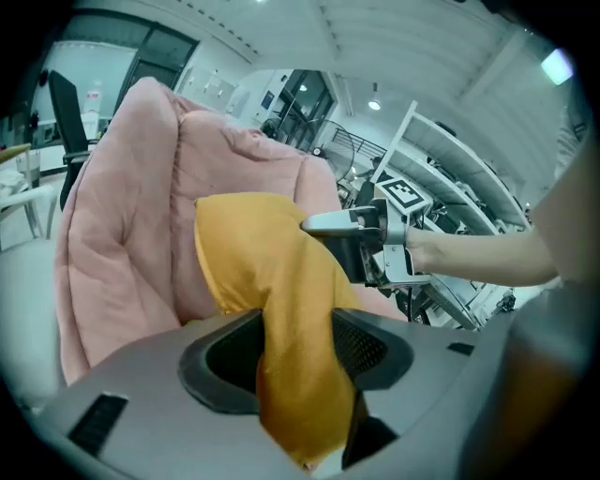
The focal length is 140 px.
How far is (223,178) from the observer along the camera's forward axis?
283mm

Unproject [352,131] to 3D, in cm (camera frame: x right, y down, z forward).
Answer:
(289.3, -565.4, 587.0)

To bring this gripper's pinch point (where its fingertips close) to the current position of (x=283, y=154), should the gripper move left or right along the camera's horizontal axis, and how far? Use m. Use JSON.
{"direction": "left", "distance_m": 0.046}

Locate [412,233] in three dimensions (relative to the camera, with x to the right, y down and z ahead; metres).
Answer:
(0.161, -0.011, 0.163)

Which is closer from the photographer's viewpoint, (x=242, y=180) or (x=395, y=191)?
(x=395, y=191)

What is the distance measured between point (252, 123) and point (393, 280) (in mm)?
4343

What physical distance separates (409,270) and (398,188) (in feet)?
0.393

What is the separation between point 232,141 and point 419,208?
14.99 inches

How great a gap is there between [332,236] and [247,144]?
30.0 cm

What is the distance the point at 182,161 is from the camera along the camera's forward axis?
21.9cm

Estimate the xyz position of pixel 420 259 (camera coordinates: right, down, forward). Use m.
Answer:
(0.170, 0.024, 0.157)

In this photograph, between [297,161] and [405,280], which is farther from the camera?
[297,161]

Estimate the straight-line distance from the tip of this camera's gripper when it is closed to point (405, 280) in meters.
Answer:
0.124

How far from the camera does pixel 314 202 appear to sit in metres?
0.458

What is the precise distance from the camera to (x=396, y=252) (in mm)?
154

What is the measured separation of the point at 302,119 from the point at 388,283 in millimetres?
6577

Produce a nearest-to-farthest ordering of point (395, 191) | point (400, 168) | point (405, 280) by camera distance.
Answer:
point (405, 280), point (395, 191), point (400, 168)

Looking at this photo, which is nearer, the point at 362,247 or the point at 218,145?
the point at 362,247

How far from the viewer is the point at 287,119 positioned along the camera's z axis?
160.02 inches

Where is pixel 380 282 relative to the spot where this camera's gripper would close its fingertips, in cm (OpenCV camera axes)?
(10.3, 0.0, 5.7)

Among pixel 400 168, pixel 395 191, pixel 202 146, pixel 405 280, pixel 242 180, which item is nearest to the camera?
pixel 405 280

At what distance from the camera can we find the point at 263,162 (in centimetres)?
34.0

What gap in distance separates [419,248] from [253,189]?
36.7cm

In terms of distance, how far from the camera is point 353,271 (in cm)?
19.9

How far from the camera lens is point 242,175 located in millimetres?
311

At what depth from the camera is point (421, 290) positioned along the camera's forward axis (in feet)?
2.263
